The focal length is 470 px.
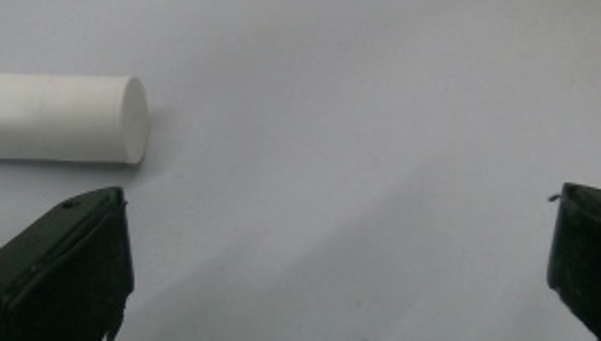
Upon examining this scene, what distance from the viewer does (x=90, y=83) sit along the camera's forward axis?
0.13m

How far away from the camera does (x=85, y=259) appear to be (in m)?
0.07

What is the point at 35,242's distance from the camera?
67 millimetres

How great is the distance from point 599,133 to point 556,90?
0.02 metres

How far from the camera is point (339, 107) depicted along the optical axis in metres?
0.16

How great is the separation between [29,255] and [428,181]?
11.3 cm

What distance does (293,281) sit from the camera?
128 mm

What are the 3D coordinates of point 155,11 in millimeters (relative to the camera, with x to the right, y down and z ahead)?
(-54, -58, 173)

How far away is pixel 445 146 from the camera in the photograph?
15.3cm

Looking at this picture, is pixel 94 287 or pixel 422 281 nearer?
pixel 94 287

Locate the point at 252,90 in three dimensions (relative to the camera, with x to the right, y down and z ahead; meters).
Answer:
(-0.016, -0.027, 0.159)

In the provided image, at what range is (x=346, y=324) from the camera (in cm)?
12.4

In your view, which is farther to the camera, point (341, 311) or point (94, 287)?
point (341, 311)

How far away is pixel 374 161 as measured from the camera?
149 mm

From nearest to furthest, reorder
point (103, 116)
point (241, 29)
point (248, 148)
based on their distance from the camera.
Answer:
1. point (103, 116)
2. point (248, 148)
3. point (241, 29)

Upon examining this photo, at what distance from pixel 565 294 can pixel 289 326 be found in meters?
0.07

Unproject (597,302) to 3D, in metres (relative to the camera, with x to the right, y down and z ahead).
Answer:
(0.050, 0.022, 0.079)

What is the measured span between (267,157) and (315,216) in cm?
2.4

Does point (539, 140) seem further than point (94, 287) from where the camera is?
Yes

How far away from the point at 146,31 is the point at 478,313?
142 millimetres

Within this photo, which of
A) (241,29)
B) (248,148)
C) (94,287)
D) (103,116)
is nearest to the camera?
(94,287)

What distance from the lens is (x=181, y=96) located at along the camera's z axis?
15.5 centimetres

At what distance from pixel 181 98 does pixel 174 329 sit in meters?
0.07
